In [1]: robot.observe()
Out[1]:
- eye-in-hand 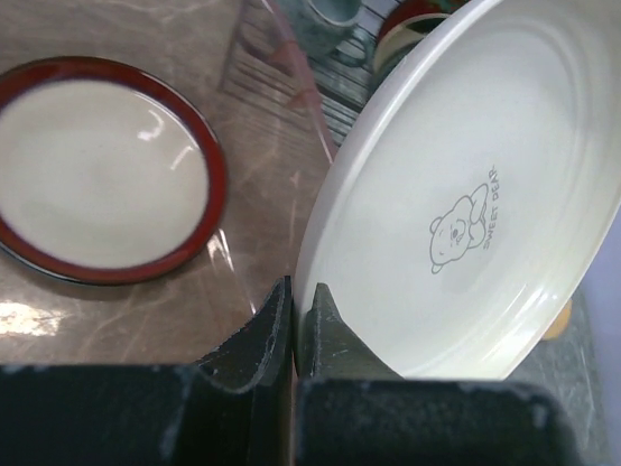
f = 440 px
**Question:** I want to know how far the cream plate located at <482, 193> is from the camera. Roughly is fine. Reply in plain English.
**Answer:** The cream plate located at <482, 193> is at a depth of 7 inches.

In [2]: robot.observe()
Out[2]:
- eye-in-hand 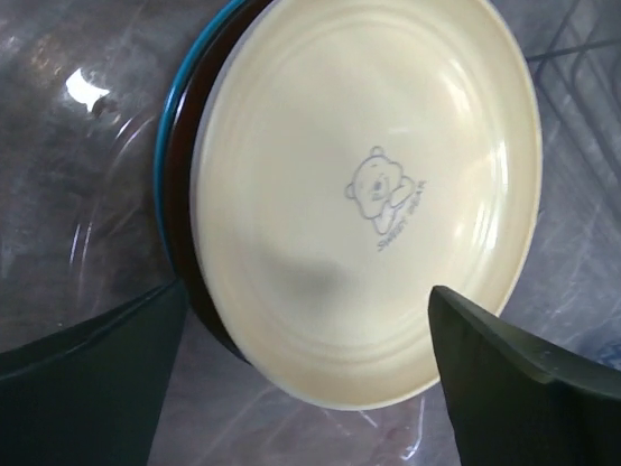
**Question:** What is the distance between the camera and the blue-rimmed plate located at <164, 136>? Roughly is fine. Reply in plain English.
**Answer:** The camera is separated from the blue-rimmed plate located at <164, 136> by 7 inches.

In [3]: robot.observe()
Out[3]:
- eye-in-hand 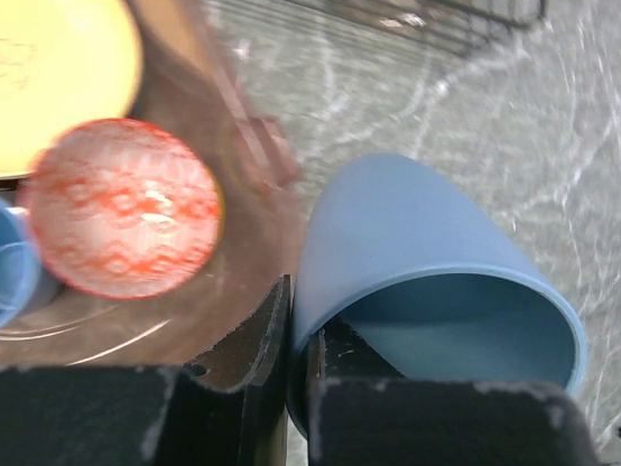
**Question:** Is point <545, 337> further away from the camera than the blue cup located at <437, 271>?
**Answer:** yes

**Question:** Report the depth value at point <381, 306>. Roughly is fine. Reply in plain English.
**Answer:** The depth of point <381, 306> is 7 inches.

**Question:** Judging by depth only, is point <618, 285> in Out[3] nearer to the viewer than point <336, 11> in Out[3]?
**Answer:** no

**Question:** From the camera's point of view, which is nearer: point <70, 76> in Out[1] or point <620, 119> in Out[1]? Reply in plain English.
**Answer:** Of point <70, 76> in Out[1] and point <620, 119> in Out[1], nearest the camera position is point <620, 119> in Out[1].

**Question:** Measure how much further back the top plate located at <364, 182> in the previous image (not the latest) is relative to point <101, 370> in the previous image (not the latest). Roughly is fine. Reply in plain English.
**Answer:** The range offset of the top plate located at <364, 182> in the previous image (not the latest) beyond point <101, 370> in the previous image (not the latest) is 5 inches.

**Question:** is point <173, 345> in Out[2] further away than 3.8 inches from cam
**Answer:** yes

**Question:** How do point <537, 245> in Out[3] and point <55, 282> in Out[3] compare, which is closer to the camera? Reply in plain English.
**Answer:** Looking at point <537, 245> in Out[3] and point <55, 282> in Out[3], the camera sits closer to point <55, 282> in Out[3].

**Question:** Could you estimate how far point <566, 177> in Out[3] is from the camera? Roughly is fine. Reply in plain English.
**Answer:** The estimated depth of point <566, 177> in Out[3] from the camera is 22 inches.

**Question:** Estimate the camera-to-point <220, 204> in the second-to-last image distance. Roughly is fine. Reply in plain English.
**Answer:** Point <220, 204> in the second-to-last image appears at a camera distance of 6 inches.

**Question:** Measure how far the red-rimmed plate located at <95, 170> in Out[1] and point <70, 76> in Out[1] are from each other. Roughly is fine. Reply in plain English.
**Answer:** Taking depth into account, the red-rimmed plate located at <95, 170> in Out[1] and point <70, 76> in Out[1] are 3 inches apart.

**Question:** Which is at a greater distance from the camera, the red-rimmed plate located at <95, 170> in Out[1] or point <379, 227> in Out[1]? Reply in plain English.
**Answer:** Checking the red-rimmed plate located at <95, 170> in Out[1] against point <379, 227> in Out[1], the farther from the camera turns out to be the red-rimmed plate located at <95, 170> in Out[1].

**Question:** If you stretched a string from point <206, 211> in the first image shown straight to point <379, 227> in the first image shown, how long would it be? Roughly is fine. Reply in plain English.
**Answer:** Point <379, 227> in the first image shown lies at a distance from point <206, 211> in the first image shown of about 11 inches.

